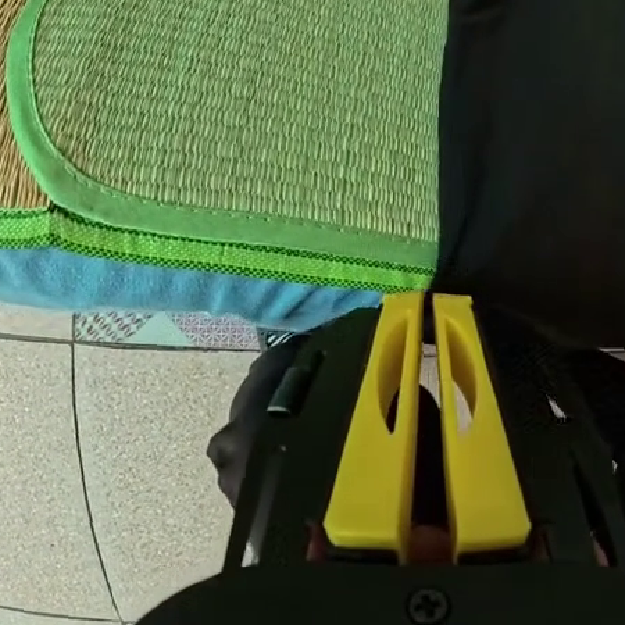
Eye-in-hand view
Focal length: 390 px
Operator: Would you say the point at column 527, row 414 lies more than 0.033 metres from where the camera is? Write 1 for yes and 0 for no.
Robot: 1
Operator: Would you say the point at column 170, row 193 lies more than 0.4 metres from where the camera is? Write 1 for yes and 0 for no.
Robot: 0
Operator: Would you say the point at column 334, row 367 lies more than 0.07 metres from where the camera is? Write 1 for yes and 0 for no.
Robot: 1
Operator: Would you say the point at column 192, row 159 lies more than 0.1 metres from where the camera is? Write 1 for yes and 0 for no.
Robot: 1
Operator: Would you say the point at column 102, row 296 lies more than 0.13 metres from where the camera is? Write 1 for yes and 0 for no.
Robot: 1
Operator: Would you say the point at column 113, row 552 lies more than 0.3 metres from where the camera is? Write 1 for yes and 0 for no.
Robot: 1
